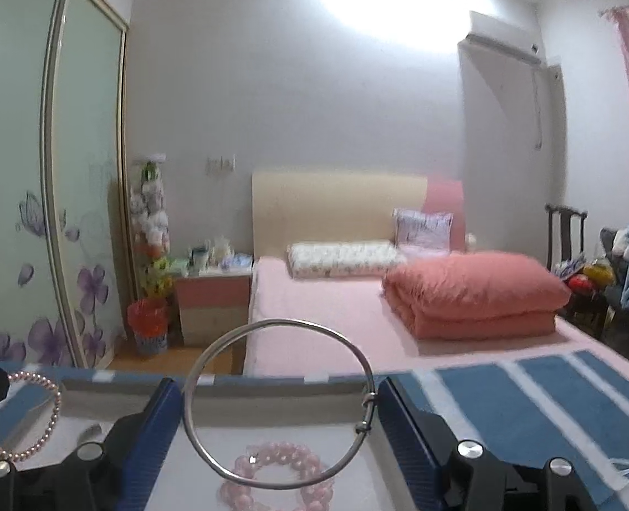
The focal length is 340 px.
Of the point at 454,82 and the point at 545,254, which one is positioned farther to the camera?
the point at 545,254

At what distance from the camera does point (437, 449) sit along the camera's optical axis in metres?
0.07

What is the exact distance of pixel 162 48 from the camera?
1.89 metres

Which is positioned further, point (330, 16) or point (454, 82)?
point (454, 82)

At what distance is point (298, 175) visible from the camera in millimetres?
2128

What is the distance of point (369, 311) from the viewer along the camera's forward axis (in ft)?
4.54

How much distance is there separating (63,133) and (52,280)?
0.73 metres

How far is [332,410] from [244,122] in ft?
6.89

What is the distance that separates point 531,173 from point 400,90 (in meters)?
1.30

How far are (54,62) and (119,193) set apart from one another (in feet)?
3.49

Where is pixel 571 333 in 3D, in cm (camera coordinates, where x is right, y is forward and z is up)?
(112.6, 113.9, -28.9)

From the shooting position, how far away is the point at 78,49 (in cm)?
125.6

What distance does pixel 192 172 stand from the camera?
2.08 m

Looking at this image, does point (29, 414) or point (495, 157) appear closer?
point (29, 414)

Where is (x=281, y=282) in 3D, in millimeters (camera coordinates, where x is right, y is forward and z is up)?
(-166, 1728, -139)

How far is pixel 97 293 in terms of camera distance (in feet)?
5.32

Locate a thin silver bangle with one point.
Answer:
(282, 403)

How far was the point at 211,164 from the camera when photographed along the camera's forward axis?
82.34 inches
